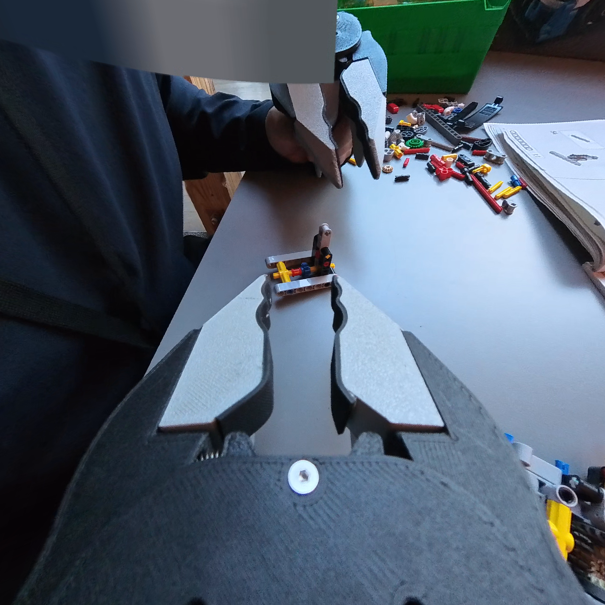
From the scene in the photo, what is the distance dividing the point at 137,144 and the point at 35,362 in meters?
0.168

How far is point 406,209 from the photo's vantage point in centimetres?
26.7

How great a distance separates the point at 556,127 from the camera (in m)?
0.329

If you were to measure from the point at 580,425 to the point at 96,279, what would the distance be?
12.31 inches

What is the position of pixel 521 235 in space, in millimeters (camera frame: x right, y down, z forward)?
(200, -61, 232)

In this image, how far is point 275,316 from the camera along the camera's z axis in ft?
0.673

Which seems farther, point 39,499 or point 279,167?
point 279,167

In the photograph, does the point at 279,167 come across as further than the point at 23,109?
Yes

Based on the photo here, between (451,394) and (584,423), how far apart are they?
149 millimetres

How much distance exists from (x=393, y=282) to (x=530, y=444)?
131mm

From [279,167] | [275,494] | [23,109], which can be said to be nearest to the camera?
[275,494]

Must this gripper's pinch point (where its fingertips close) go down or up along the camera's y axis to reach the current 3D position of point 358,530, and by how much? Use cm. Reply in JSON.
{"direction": "down", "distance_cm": 5.3}

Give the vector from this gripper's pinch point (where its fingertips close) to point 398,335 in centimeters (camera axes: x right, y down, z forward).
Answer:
(3.5, 2.6, -6.1)

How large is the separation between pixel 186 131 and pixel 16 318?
0.296 meters

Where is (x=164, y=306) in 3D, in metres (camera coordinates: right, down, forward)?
(-0.131, 0.004, 0.240)

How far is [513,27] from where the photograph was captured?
481 mm

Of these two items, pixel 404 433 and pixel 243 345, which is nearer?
pixel 404 433

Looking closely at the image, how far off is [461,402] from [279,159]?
0.335 meters

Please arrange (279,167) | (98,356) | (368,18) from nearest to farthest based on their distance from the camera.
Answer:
(98,356) → (279,167) → (368,18)

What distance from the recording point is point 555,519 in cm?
10.8

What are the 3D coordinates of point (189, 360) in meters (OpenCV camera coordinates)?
(-0.036, 0.018, 0.080)

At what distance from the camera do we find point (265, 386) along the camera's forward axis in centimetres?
7.3

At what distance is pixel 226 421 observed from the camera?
0.064m

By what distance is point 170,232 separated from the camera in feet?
0.817

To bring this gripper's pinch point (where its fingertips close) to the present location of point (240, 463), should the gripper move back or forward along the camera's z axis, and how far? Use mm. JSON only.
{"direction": "back", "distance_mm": 101}

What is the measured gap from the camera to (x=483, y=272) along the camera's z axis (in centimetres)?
21.3

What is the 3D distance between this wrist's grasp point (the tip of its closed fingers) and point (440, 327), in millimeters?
113
